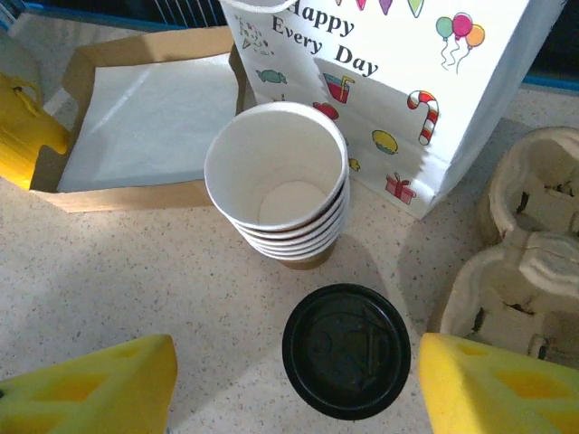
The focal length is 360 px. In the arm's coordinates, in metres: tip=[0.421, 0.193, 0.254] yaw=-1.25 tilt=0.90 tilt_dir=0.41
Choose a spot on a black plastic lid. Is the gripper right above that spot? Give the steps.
Black plastic lid: pixel (346, 343)
Going straight down, the gripper lands at: (327, 372)
Offset right in the picture ≈ 0.016 m
Offset up in the picture ≈ 0.020 m
Picture right, in the arm's axes = (cos(yaw), sin(yaw)) = (cos(-1.25), sin(-1.25)) = (0.315, -0.949)
Picture up, in the arm's axes = (-sin(yaw), cos(yaw)) = (0.949, 0.315)
Move = offset right × picture right + offset up × picture up = 0.016 × (0.315, -0.949) + 0.020 × (0.949, 0.315) = (0.024, -0.009) m
Goal = tip + move = (0.421, 0.193) + (0.024, -0.009) = (0.445, 0.184) m
Distance to move = √(0.024² + (-0.009)²) = 0.026 m
Lined up (within 0.02 m)? 0.026 ≥ 0.02, so no
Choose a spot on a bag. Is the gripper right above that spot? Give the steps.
Bag: pixel (417, 79)
Going straight down, the gripper lands at: (327, 372)
Offset right in the picture ≈ 0.067 m
Offset up in the picture ≈ 0.154 m
Picture right, in the arm's axes = (cos(yaw), sin(yaw)) = (cos(-1.25), sin(-1.25)) = (0.315, -0.949)
Picture up, in the arm's axes = (-sin(yaw), cos(yaw)) = (0.949, 0.315)
Move = offset right × picture right + offset up × picture up = 0.067 × (0.315, -0.949) + 0.154 × (0.949, 0.315) = (0.167, -0.015) m
Goal = tip + move = (0.421, 0.193) + (0.167, -0.015) = (0.588, 0.178) m
Distance to move = √(0.167² + (-0.015)²) = 0.168 m
Lined up (within 0.02 m)? 0.168 ≥ 0.02, so no
